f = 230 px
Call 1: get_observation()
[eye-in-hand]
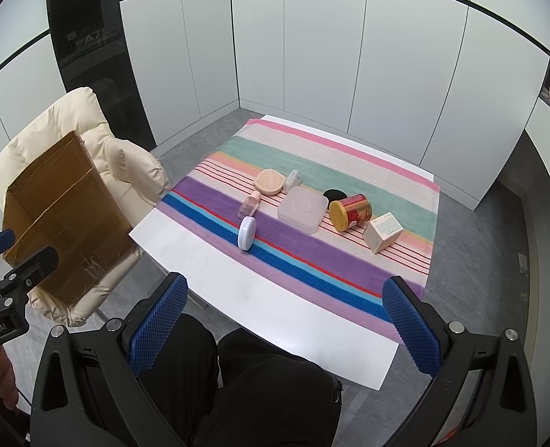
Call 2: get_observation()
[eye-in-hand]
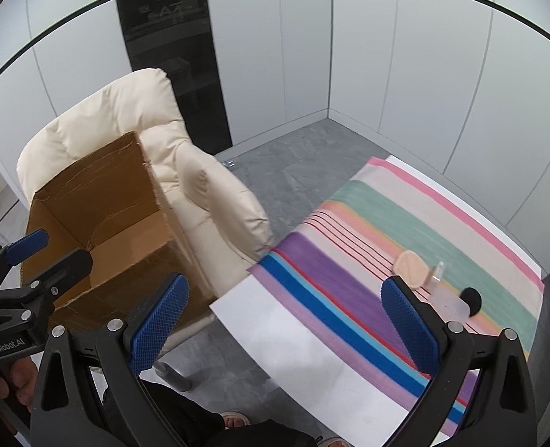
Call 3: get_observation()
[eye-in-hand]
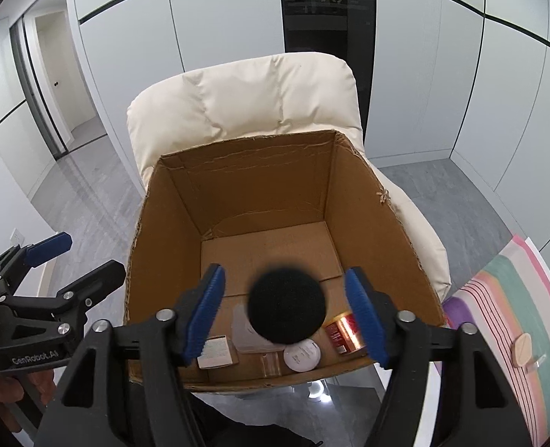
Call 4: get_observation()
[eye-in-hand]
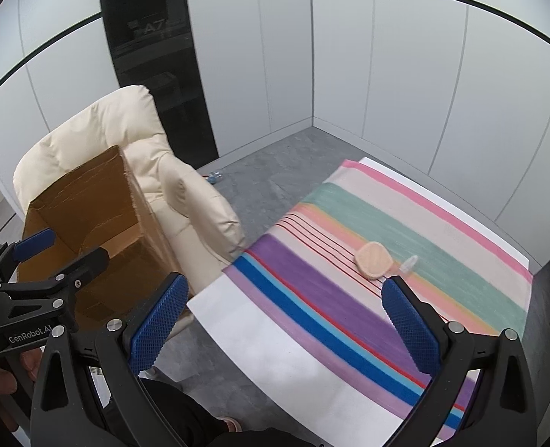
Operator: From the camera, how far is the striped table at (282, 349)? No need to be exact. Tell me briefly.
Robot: Looks like 30 cm.
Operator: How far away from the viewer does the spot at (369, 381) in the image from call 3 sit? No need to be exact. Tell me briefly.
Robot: The depth is 30 cm.
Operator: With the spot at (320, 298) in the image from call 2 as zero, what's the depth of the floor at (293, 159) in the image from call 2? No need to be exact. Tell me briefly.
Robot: 92 cm, approximately.
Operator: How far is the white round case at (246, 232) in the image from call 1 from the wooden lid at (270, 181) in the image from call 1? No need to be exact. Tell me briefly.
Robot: Roughly 16 cm in a straight line.
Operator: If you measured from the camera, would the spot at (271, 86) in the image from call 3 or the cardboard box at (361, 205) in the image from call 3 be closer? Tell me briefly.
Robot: Going with the cardboard box at (361, 205) in the image from call 3.
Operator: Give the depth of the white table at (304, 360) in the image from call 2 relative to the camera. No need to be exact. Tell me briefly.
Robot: That's 29 cm.
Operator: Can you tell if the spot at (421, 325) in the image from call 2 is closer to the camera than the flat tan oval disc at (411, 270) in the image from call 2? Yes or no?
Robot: Yes
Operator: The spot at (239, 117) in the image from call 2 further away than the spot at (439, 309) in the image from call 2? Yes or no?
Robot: Yes
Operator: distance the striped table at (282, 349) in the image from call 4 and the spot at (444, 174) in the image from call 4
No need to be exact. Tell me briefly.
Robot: I'd say 116 cm.
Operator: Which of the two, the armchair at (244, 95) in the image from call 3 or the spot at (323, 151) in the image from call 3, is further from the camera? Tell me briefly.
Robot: The armchair at (244, 95) in the image from call 3.
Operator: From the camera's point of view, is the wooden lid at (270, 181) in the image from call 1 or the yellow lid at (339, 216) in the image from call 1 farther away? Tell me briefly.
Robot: The more distant is the wooden lid.
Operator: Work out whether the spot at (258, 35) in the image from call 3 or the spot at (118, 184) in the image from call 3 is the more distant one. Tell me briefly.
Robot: The more distant is the spot at (118, 184) in the image from call 3.
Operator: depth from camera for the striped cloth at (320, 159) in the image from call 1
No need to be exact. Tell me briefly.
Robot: 55 cm, roughly.
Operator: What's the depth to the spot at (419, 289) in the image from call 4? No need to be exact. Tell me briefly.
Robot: 33 cm or so.
